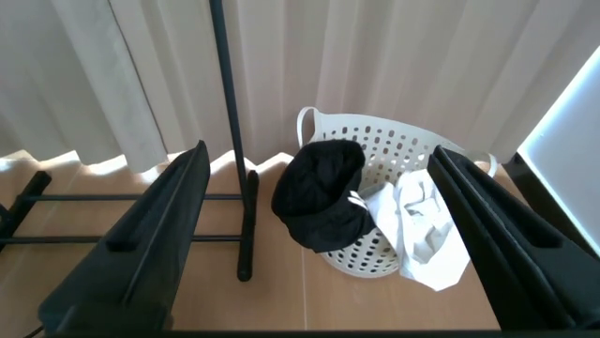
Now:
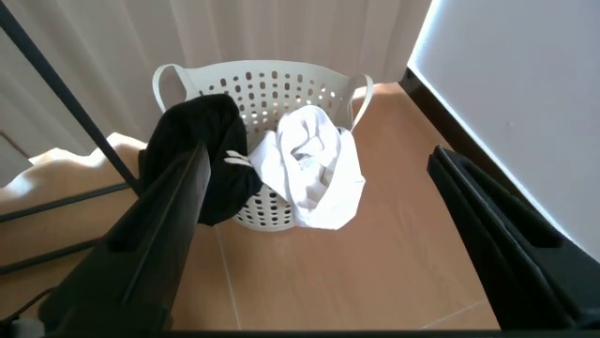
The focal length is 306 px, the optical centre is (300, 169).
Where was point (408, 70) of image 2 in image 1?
[516, 156]
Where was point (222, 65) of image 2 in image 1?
[349, 116]
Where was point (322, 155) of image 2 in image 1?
[438, 216]
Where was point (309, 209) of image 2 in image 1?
[420, 263]
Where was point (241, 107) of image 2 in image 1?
hidden
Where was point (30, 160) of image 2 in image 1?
[168, 156]
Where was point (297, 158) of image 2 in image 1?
[410, 213]
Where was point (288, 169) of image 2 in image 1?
[403, 220]
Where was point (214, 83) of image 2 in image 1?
[337, 129]
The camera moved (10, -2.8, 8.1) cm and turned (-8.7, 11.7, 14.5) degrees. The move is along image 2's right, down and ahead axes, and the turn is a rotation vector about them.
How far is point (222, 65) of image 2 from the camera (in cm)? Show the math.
Match in image 1: (349, 116)
Lens distortion: small
Without the rotation = (349, 116) rotated by (8.7, -11.7, -14.5) degrees = (266, 64)
Parallax in x = 266 - 222 = 44 px
Pixels from centre = 266 - 300 = -34 px
Depth = (focal length · move right - pixels from centre · move ahead) / parallax = (306 · 10 - (-34) · 8.1) / 44 = (3060 - (-275.4)) / 44 = 3335.4 / 44 = 75.8 cm
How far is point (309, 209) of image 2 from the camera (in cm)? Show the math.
Match in image 1: (420, 263)
Lens distortion: small
Without the rotation = (420, 263) rotated by (8.7, -11.7, -14.5) degrees = (363, 188)
Parallax in x = 363 - 309 = 54 px
Pixels from centre = 363 - 300 = 63 px
Depth = (focal length · move right - pixels from centre · move ahead) / parallax = (306 · 10 - 63 · 8.1) / 54 = (3060 - 510.3) / 54 = 2549.7 / 54 = 47.2 cm
